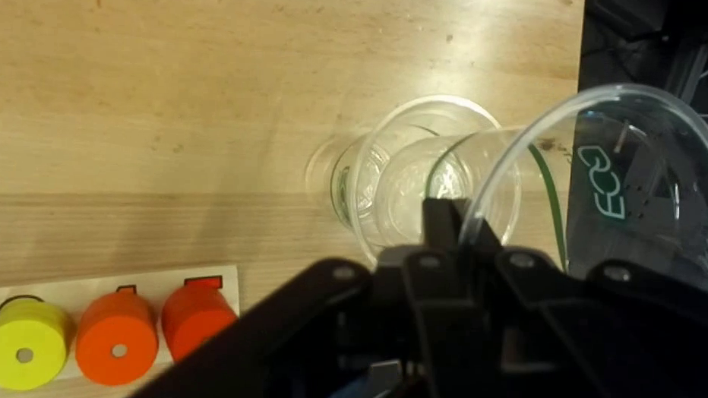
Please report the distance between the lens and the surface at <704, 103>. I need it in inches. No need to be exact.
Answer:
About 66 inches.
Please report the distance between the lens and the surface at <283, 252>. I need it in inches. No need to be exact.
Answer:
About 14 inches.
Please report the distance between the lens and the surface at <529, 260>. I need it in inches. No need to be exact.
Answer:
About 5 inches.
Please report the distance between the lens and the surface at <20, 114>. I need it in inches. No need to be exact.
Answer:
About 11 inches.
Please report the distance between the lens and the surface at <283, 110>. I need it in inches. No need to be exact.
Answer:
About 14 inches.
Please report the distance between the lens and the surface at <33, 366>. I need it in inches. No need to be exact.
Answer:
About 10 inches.
